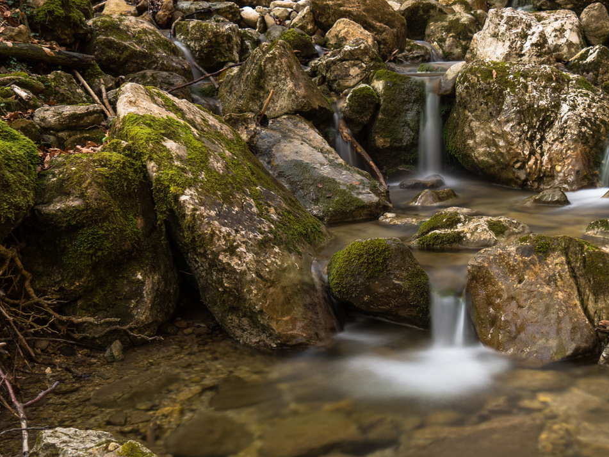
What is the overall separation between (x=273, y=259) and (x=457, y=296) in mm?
1779

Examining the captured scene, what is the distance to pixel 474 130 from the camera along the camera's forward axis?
353 inches

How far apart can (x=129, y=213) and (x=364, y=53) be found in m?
6.78

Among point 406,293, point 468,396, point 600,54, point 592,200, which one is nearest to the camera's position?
point 468,396

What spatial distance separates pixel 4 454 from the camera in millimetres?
3705

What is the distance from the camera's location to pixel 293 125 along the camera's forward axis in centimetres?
866

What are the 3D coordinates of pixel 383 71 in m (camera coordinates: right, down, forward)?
(1.46, -2.78, 10.06)

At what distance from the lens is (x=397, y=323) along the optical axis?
17.6 feet

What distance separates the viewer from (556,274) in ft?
15.1

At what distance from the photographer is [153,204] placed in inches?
215

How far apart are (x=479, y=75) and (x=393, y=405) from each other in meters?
6.55

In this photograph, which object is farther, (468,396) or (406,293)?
(406,293)

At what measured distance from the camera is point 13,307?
15.6 ft

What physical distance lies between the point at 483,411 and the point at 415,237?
2.80 metres

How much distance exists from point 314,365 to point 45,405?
1.95 metres

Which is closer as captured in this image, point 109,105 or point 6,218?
point 6,218

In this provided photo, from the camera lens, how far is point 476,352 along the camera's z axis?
15.6 feet

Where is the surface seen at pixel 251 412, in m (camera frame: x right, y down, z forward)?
(-0.37, 1.38, 4.23)

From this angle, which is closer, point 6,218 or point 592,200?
point 6,218

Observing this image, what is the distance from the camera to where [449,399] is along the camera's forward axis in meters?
4.19

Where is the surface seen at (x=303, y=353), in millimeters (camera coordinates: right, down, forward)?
(14, 1122, 5012)

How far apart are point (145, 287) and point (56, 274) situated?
26.2 inches

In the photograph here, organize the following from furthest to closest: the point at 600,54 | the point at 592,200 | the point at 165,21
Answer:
the point at 165,21 → the point at 600,54 → the point at 592,200
